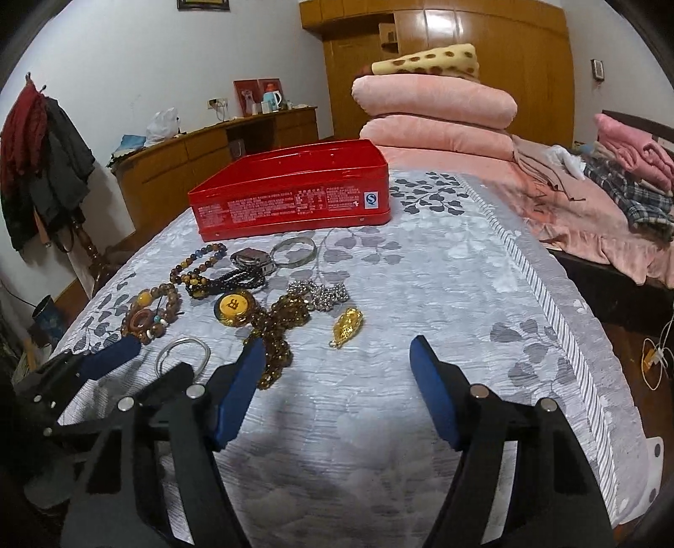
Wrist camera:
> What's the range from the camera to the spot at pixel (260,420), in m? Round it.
roughly 0.12 m
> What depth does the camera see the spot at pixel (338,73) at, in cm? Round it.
roughly 303 cm
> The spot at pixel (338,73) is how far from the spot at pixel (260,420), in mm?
roughly 4296 mm
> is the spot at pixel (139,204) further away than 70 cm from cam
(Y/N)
Y
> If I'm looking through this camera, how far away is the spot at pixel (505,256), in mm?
roughly 217 mm
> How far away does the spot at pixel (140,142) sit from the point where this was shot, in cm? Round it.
roughly 120 cm
